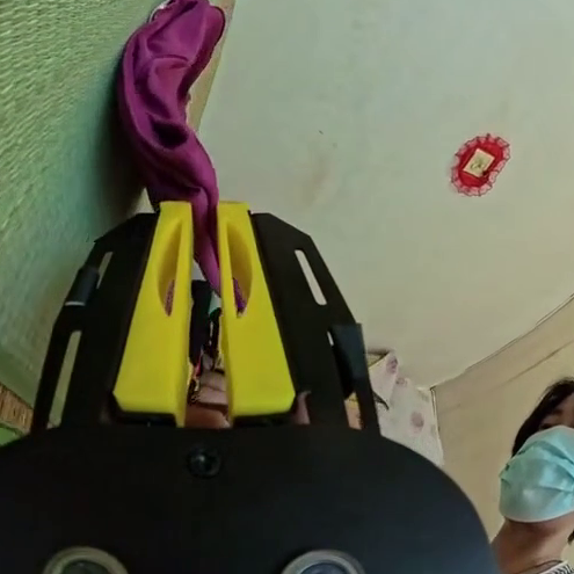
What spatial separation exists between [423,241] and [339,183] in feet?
2.003

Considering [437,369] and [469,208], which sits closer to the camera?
[469,208]

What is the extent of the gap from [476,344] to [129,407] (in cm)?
310.9

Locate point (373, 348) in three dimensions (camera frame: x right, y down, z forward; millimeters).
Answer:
(671, 477, 2525)

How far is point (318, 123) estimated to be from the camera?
113.2 cm

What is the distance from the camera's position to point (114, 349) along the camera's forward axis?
6.9 centimetres

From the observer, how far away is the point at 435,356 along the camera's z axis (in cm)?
274.2

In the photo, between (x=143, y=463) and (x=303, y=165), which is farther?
(x=303, y=165)

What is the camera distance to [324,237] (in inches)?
62.81

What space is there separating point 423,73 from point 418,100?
0.105 metres

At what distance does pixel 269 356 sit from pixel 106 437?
0.130 ft

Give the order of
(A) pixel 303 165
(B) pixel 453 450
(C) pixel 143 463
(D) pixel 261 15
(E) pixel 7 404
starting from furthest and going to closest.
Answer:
(B) pixel 453 450 > (A) pixel 303 165 > (D) pixel 261 15 > (E) pixel 7 404 > (C) pixel 143 463

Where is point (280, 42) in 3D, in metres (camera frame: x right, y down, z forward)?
(0.016, -0.790, 0.883)

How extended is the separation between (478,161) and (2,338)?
1.633 meters

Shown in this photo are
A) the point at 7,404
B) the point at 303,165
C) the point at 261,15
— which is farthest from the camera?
the point at 303,165

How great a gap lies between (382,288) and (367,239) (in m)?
0.434

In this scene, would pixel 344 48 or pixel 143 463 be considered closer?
pixel 143 463

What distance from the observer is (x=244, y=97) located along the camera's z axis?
3.394ft

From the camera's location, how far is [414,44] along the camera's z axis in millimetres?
901

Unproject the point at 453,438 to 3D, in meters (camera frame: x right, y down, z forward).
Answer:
(1.628, 1.477, 2.865)

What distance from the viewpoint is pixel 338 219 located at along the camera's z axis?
1.514 meters

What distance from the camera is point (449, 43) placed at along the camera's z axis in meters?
0.893

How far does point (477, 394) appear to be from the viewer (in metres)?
2.845
